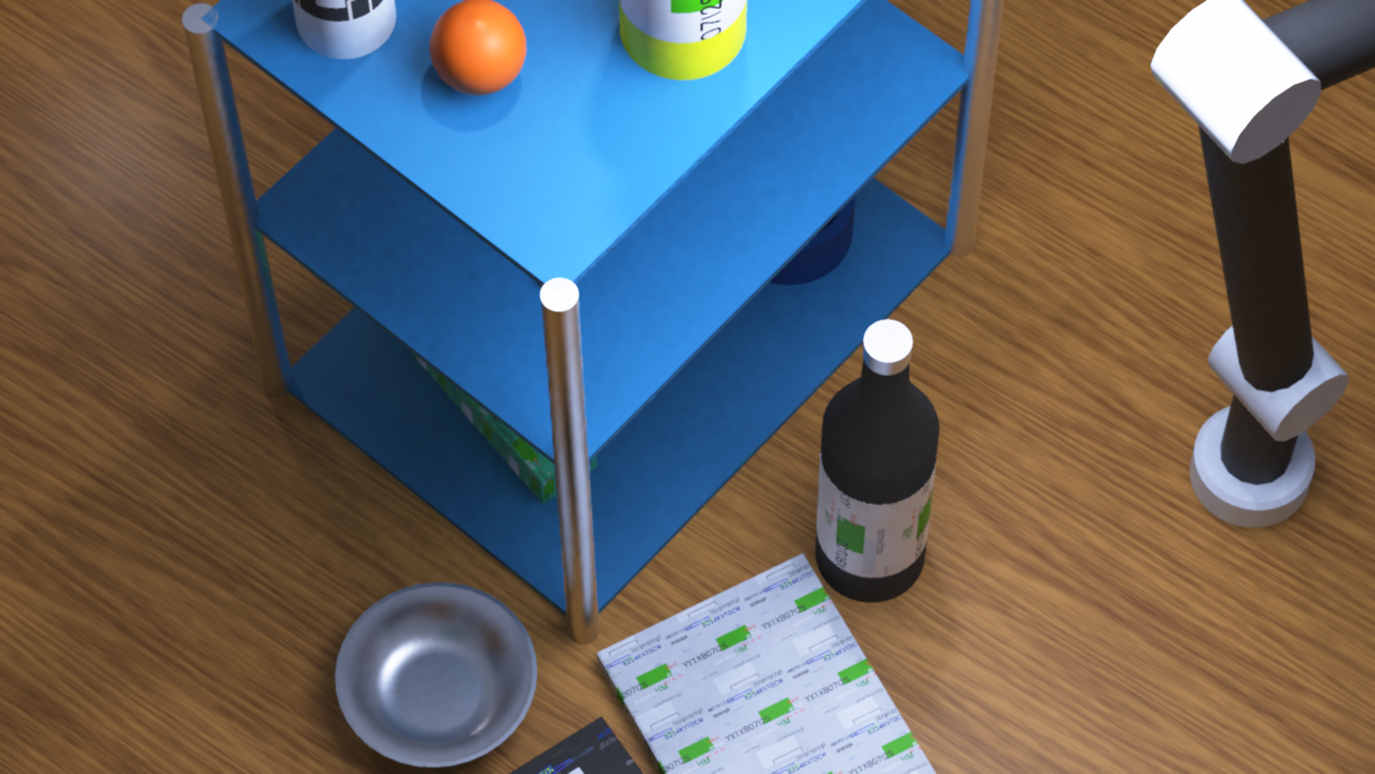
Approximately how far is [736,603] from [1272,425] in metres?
0.383

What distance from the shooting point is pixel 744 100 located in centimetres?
222.3

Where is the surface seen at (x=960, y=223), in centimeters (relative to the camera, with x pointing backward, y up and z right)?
(-266.3, 11.6, 19.3)

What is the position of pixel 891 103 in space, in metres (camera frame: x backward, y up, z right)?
(-2.490, 0.188, 0.135)

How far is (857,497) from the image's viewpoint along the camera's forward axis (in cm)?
244.0

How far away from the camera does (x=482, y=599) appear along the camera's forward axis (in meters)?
2.544

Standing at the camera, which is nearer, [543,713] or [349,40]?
[349,40]

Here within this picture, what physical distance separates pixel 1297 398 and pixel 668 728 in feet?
1.544

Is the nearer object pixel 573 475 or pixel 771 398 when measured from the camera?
pixel 573 475

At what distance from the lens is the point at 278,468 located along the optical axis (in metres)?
2.627

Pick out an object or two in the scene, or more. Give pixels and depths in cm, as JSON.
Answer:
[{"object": "bowl", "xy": [436, 674], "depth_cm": 254.7}, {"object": "ball", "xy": [477, 47], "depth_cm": 218.0}]

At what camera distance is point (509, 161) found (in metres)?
2.203

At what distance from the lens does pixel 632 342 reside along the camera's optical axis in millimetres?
2405

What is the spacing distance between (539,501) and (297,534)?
0.169 metres

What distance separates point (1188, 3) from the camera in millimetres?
2808

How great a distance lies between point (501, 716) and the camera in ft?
8.279

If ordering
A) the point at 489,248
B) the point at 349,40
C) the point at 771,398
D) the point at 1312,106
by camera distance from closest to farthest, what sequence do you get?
1. the point at 1312,106
2. the point at 349,40
3. the point at 489,248
4. the point at 771,398

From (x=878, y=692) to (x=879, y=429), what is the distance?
0.225 meters
